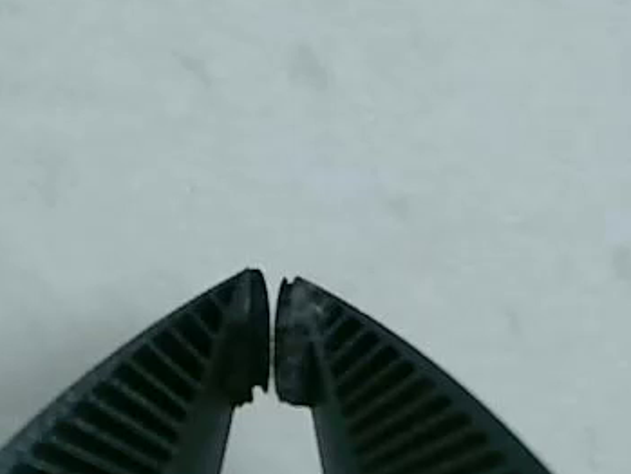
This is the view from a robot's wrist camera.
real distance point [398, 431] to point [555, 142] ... 0.099 metres.
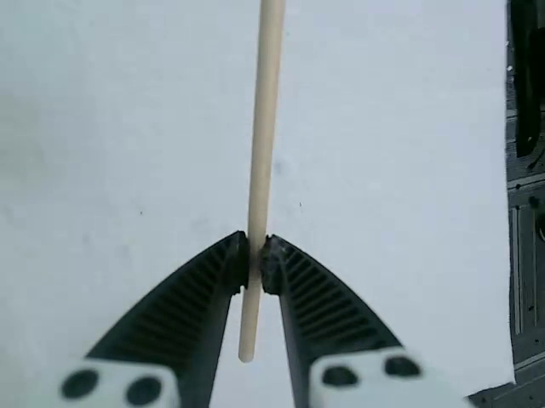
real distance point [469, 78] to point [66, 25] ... 0.298 metres.
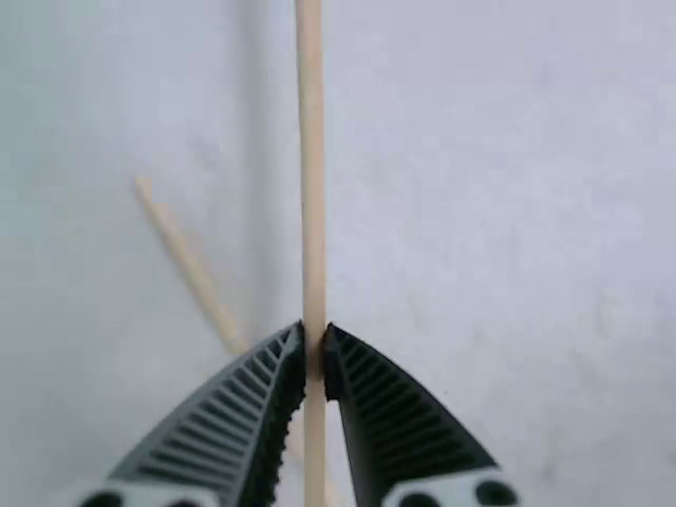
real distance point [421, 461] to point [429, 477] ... 0.004 metres.
